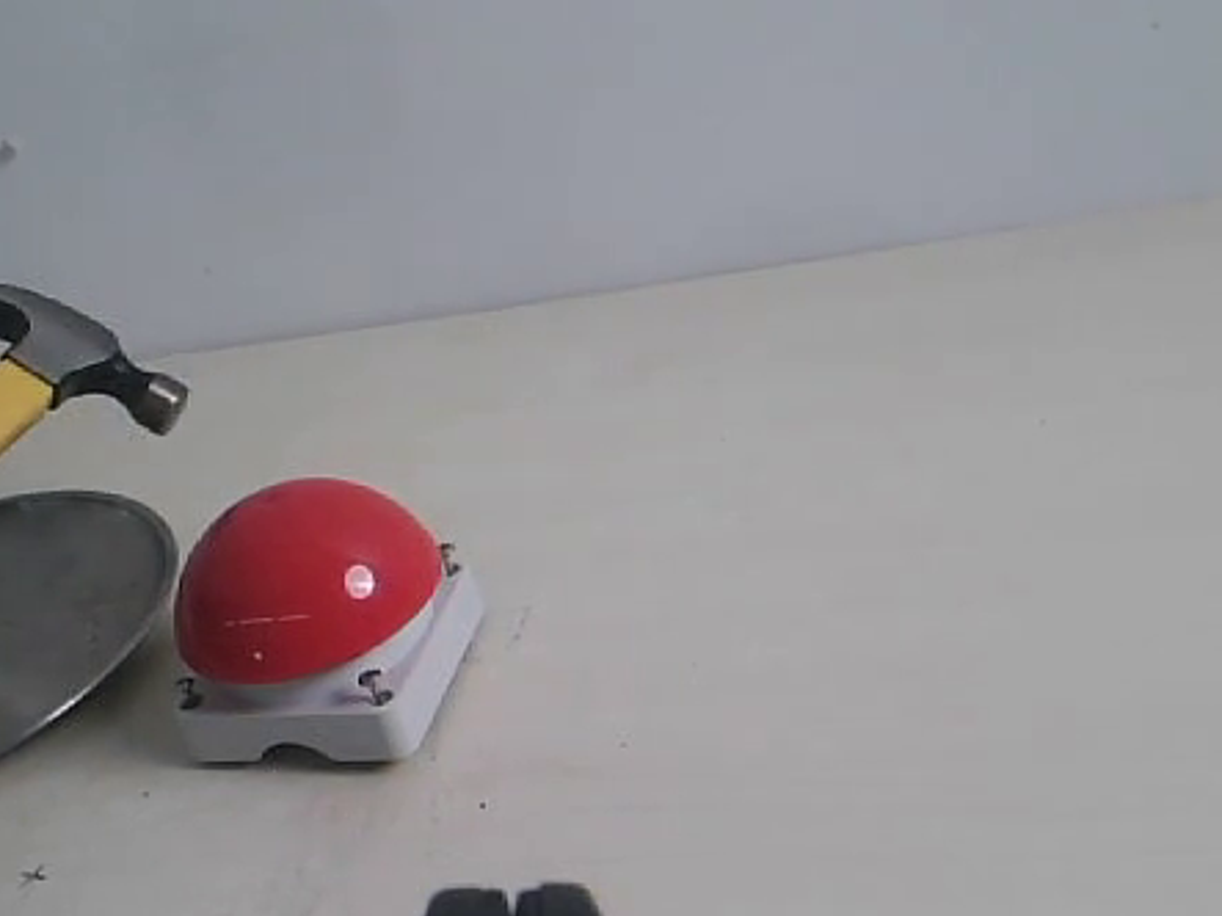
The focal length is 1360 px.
How far is the red button seen at column 315, row 566 from where the picture was taken (metres)?
=> Roughly 0.436 meters.
What gripper opening do I need for the red button seen at column 315, row 566 (metres)?
=> Roughly 0.090 meters.
